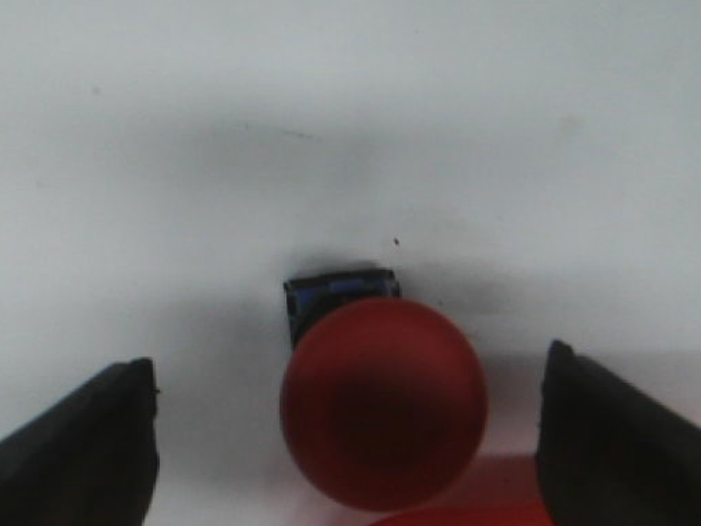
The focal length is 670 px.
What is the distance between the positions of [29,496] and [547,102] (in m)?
0.178

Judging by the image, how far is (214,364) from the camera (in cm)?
19.4

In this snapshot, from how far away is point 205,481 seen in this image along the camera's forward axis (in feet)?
0.638

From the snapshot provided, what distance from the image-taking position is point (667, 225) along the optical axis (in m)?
0.214

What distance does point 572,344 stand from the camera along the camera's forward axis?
0.688 ft

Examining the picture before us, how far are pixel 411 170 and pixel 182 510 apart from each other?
0.385ft

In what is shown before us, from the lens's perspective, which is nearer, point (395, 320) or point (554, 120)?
point (395, 320)

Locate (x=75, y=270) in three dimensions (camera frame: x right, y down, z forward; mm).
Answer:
(-76, 2, 186)

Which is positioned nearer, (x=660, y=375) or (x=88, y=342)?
(x=88, y=342)

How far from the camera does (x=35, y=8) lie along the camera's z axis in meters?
0.181

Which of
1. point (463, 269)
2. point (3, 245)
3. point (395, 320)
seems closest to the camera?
point (395, 320)

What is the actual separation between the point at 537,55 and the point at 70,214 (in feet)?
0.470

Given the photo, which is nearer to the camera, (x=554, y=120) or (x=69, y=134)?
(x=69, y=134)

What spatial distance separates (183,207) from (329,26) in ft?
0.218

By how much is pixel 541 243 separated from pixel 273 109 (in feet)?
0.297

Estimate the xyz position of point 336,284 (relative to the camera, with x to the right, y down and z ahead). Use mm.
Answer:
(-4, 6, 178)

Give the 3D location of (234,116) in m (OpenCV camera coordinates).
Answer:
(-0.033, -0.042, 0.190)

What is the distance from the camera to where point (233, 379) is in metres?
0.195

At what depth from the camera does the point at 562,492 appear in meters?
0.107

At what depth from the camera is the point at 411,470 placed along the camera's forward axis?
12.6cm

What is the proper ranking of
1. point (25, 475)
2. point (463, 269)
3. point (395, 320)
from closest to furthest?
point (25, 475) < point (395, 320) < point (463, 269)

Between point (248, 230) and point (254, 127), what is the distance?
29 millimetres

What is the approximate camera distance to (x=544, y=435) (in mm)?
115
